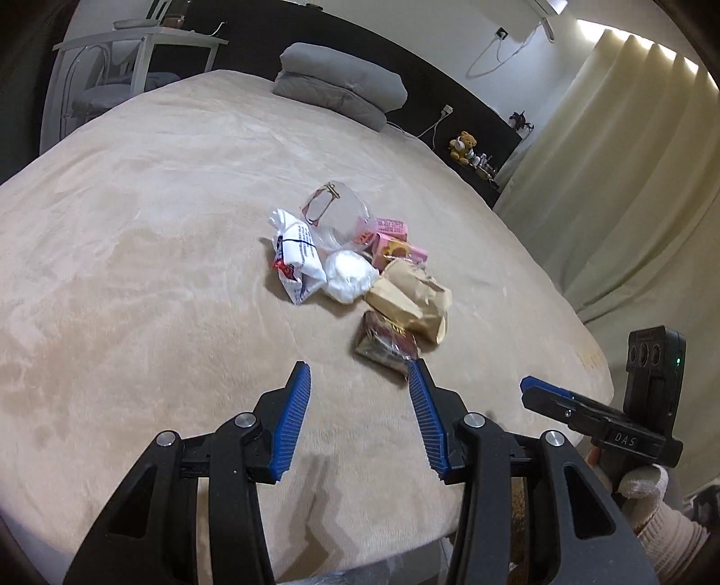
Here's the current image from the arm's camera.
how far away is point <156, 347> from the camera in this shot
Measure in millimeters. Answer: 137 millimeters.
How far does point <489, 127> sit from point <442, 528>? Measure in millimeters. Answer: 2476 millimeters.
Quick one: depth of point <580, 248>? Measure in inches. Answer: 47.9 inches.
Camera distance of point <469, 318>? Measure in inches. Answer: 14.0 inches.
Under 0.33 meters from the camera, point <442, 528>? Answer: Yep.
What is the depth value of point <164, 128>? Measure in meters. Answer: 0.338 meters.
